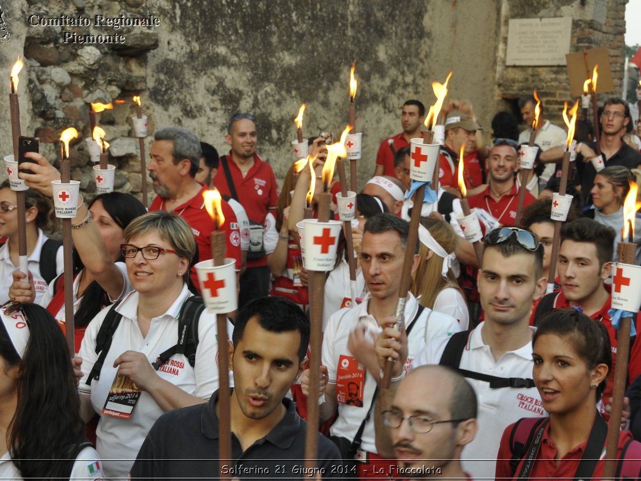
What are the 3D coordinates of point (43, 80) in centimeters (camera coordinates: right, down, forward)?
(-231, -133, 648)

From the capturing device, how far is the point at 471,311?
594 centimetres

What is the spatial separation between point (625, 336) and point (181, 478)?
4.68 ft

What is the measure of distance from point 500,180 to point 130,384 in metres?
4.47

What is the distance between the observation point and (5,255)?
480cm

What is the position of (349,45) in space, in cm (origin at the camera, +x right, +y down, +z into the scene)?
(41, -270, 1072)

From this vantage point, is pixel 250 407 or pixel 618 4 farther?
pixel 618 4

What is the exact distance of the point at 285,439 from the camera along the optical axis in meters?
2.58

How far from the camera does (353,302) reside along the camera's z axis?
4334 mm

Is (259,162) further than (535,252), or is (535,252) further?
(259,162)

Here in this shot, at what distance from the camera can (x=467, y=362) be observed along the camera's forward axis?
3.23 meters

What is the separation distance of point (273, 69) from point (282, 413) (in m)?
7.21

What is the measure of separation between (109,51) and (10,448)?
5.09 metres

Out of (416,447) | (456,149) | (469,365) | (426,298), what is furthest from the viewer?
(456,149)

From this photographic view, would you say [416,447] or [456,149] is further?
[456,149]

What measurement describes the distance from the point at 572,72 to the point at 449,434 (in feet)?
26.1

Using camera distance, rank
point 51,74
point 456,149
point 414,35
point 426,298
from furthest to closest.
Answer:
point 414,35
point 456,149
point 51,74
point 426,298

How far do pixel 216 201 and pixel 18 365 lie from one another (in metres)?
1.34

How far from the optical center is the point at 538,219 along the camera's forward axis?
5096 millimetres

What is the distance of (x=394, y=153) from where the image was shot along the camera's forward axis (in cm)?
899

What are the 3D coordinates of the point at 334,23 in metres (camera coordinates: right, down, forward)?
(0.18, -2.89, 10.33)

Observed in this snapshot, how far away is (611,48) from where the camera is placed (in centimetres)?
1383

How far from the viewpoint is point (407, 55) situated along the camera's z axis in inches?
476
